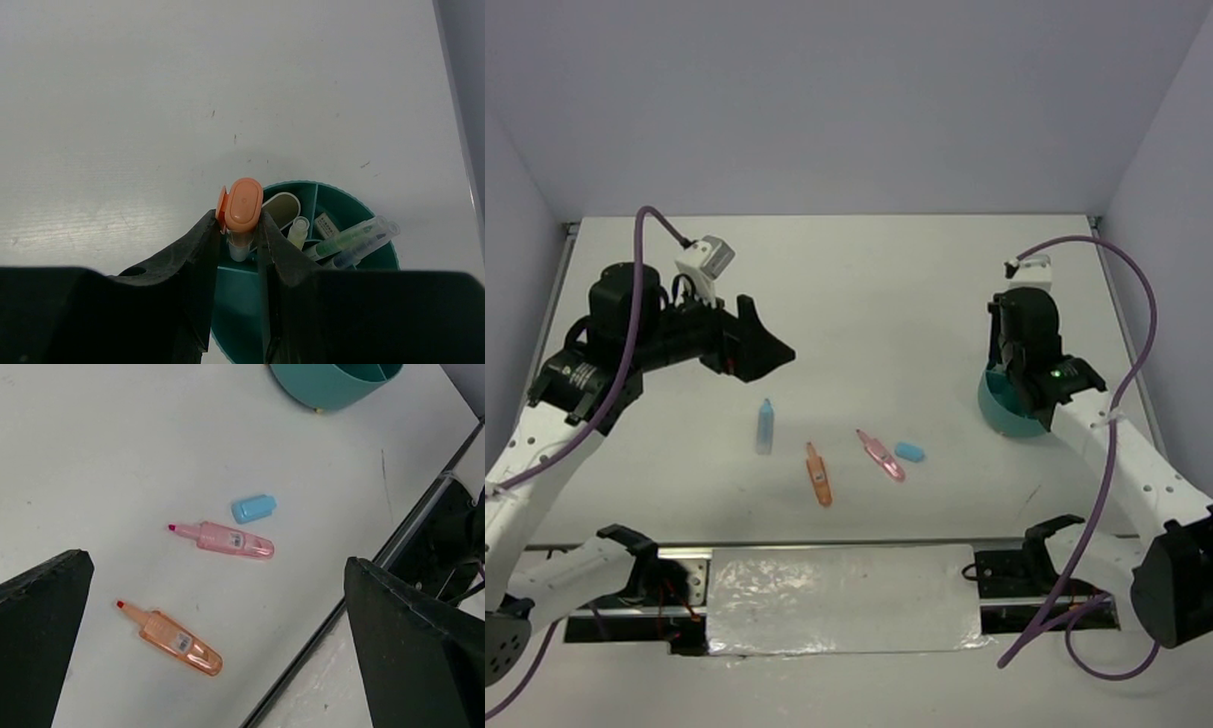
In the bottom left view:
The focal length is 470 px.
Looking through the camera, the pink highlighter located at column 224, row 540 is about 46.6 centimeters away.
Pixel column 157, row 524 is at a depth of 44.9 centimeters.
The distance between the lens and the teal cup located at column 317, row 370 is 48.0 centimeters.
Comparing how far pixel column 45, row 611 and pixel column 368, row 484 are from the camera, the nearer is pixel column 45, row 611.
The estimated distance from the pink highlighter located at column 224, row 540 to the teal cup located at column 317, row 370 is 20.3 centimeters.
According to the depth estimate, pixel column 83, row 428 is 43.0 centimeters from the camera.
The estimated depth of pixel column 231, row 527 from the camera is 48.3 centimeters.
